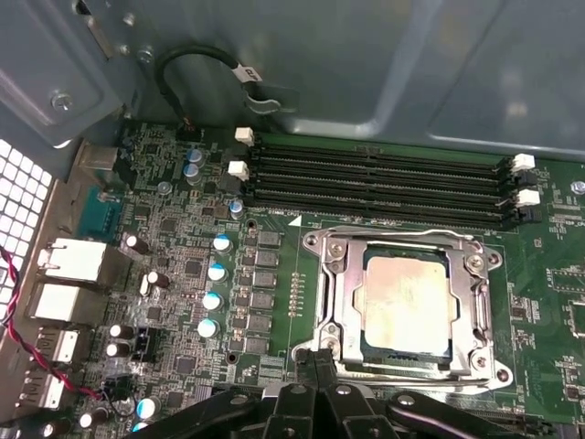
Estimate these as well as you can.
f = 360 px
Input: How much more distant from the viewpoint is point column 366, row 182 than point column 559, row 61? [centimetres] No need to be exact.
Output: 5 cm
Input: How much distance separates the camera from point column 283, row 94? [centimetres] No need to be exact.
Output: 18 cm
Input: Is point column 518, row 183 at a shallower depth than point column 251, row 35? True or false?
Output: false
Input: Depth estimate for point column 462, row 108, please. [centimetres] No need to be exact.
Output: 18 cm
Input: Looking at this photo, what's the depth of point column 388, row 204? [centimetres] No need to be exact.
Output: 19 cm
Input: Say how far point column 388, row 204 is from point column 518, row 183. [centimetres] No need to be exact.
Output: 7 cm
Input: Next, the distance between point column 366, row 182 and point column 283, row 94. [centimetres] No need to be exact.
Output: 6 cm
